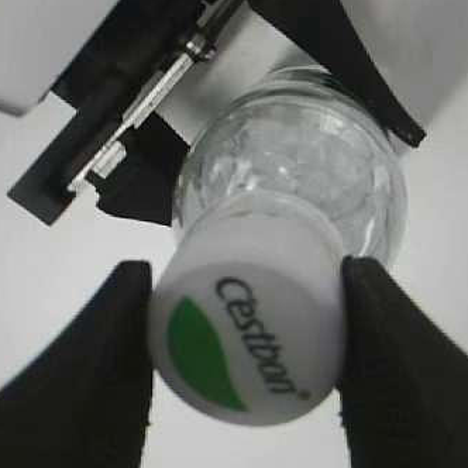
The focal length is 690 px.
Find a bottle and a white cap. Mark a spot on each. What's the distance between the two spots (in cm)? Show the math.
Bottle: pixel (291, 186), depth ≈ 13.9 cm
White cap: pixel (247, 317), depth ≈ 10.1 cm
Difference across the image ≈ 2.0 cm
Depth difference = 13.9 − 10.1 = 3.8 cm
Distance = √(difference across the image² + depth difference²) = √(2.0² + 3.8²) = 4.3 cm
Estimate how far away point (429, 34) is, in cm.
25.9
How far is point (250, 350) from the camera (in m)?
0.103
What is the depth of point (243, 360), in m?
0.104
